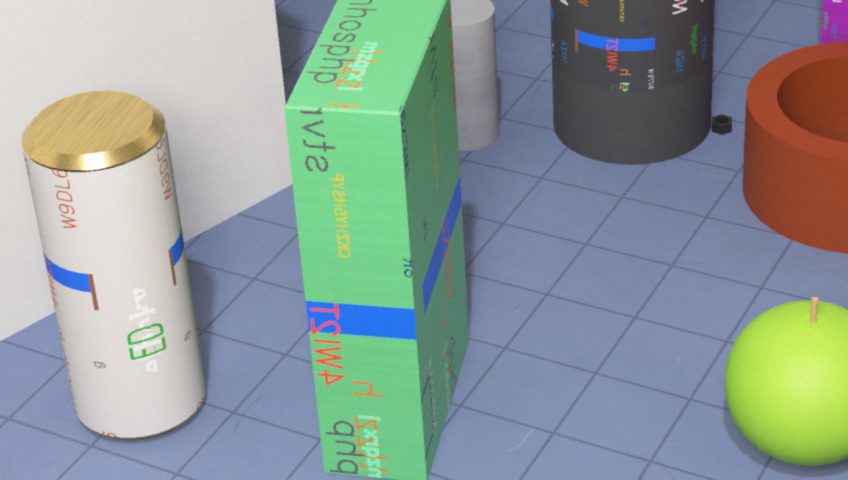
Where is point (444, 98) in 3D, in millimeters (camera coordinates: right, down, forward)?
(8, -53, 744)

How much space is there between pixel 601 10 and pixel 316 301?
0.801ft

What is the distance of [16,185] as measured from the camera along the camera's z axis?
0.83 m

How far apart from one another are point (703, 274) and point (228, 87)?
0.22m

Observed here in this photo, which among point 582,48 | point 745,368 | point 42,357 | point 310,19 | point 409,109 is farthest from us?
point 310,19

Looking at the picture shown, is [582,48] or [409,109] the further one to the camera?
[582,48]

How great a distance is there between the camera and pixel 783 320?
74.1 centimetres

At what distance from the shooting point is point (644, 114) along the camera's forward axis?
0.92m

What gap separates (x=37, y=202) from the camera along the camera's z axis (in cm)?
73.8

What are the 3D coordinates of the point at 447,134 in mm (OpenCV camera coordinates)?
(9, -40, 755)

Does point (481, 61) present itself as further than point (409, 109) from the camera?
Yes

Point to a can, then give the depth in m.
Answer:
(116, 262), 0.740 m

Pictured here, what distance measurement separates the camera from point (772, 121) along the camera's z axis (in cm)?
87.2

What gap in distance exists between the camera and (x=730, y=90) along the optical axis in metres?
0.99

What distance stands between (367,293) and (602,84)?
243 millimetres

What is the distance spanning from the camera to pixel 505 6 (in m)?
1.07

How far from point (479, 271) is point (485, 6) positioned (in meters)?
0.14

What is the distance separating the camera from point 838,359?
72.5cm
